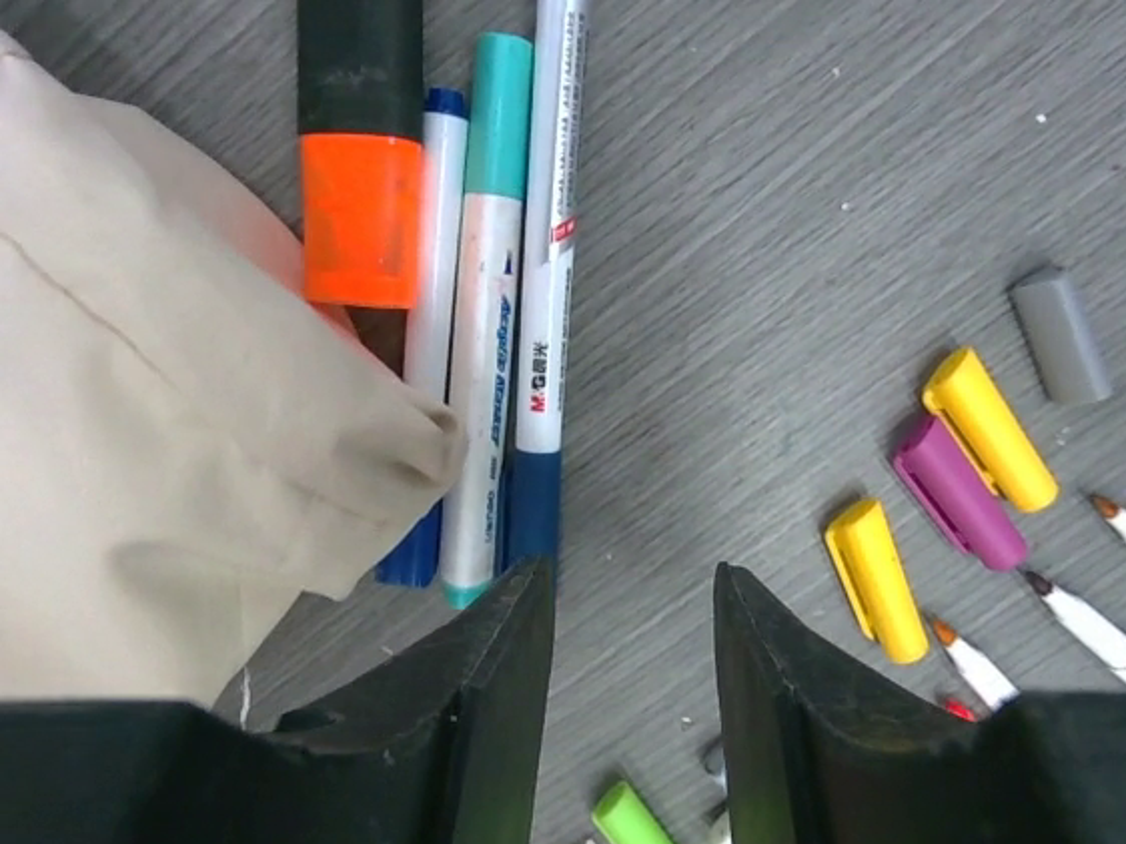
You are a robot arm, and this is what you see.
<question>Report the depth value at the green cap at (505, 59). (in inches) Leave out the unit.</question>
<answer>6.0</answer>
<question>Which one's nearer, the grey pen cap at (1056, 329) or the beige cloth?</question>
<answer>beige cloth</answer>
<question>What length does the grey pen cap at (1056, 329) have in inches? Leave out the unit.</question>
<answer>1.3</answer>
